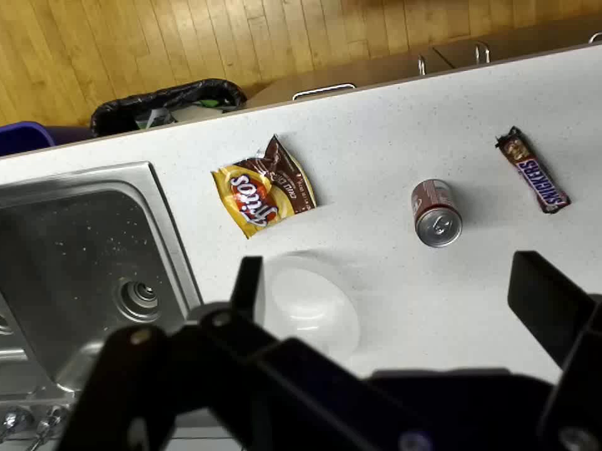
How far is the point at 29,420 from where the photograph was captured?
3.079ft

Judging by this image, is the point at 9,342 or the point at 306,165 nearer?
the point at 306,165

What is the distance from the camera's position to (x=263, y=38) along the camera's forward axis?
57.08 inches

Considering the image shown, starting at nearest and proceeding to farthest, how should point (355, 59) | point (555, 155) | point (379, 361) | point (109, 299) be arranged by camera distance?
point (555, 155) → point (379, 361) → point (109, 299) → point (355, 59)

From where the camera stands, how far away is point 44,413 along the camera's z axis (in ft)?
3.09

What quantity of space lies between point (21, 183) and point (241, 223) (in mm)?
385

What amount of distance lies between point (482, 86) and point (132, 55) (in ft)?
4.29

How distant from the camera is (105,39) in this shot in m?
1.53

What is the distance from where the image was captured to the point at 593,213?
2.047 feet

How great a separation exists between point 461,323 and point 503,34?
0.96m

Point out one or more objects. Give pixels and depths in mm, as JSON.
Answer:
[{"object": "bowl", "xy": [310, 307], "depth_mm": 766}]

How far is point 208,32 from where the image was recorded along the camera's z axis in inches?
57.88

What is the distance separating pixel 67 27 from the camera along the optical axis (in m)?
1.53

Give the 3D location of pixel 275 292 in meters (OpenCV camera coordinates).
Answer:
(-0.042, 0.112, 0.765)

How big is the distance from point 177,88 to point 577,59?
83.6 centimetres

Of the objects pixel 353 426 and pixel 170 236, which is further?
pixel 170 236

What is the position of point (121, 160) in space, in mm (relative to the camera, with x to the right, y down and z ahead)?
(-275, -100, 706)

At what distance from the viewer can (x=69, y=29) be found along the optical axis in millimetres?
1535
